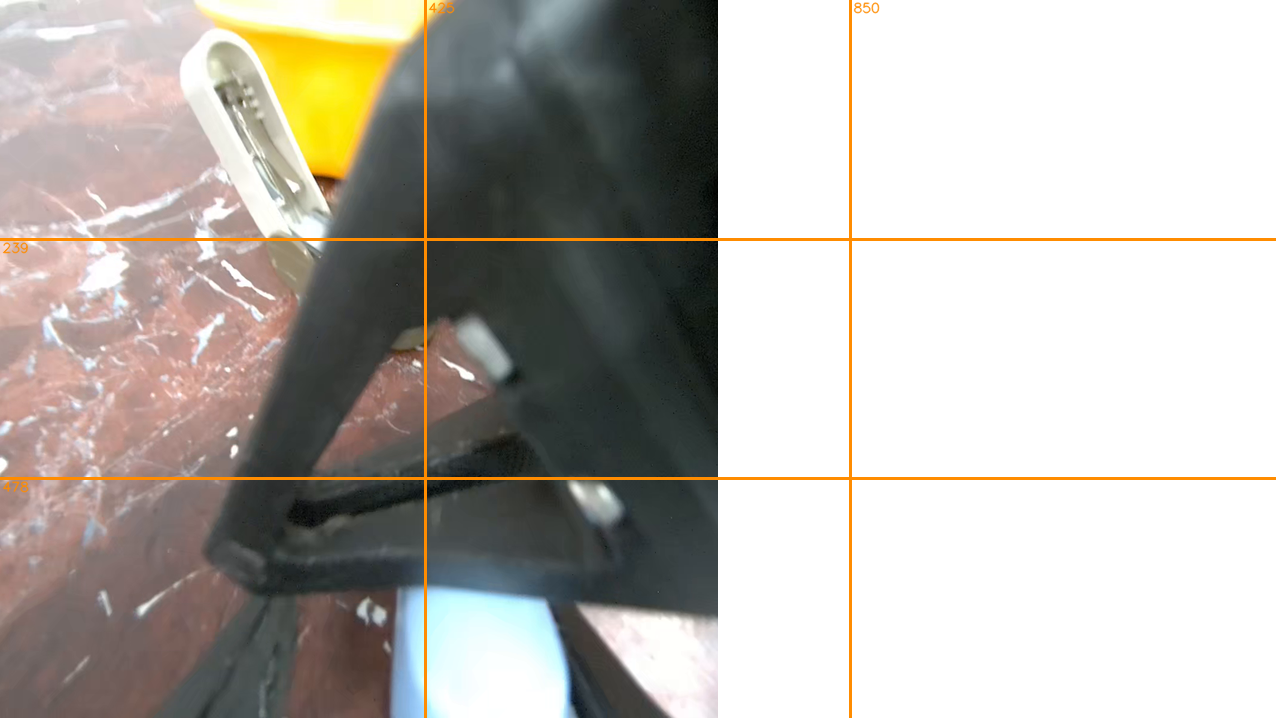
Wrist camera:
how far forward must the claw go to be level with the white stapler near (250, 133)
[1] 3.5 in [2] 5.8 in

[1] 3.5 in

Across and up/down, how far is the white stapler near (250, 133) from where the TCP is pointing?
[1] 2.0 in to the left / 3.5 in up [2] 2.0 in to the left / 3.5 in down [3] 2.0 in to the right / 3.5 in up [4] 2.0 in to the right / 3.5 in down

[1] 2.0 in to the left / 3.5 in up

